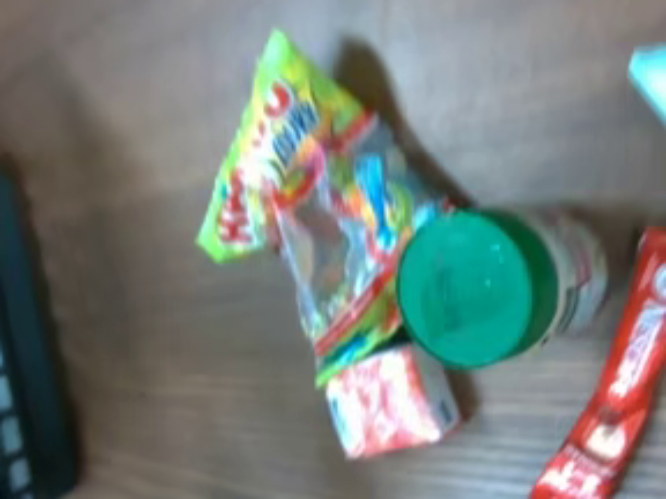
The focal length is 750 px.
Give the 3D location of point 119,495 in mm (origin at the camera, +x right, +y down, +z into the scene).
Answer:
(-179, 209, 646)

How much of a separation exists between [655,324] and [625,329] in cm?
1.5

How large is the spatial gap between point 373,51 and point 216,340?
236mm

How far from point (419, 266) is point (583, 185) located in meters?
0.098

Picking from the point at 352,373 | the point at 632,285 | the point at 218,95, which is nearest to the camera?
the point at 632,285

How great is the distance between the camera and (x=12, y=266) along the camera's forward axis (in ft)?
2.260

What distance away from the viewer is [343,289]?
1.374 feet

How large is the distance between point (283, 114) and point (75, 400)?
0.390 meters

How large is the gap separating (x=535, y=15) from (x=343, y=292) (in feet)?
0.577

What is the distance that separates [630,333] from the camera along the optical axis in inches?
12.85

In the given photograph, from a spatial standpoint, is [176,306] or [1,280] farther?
[1,280]

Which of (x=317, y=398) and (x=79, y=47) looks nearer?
(x=317, y=398)

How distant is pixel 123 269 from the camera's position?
611 mm

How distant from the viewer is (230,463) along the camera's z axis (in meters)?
0.545

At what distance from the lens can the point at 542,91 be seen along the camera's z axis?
1.192 feet

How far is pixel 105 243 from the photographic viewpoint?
0.625 meters

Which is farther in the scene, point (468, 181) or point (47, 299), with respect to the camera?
point (47, 299)

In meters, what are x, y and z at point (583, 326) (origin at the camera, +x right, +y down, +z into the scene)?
(0.123, 0.038, 0.357)

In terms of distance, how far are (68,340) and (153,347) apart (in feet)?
0.410

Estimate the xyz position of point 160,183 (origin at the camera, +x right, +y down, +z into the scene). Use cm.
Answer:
(-12.5, -4.8, 56.9)

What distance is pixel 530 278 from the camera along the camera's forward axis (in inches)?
11.16

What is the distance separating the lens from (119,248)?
611mm

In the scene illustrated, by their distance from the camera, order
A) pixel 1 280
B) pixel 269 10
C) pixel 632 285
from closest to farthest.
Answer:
pixel 632 285 < pixel 269 10 < pixel 1 280
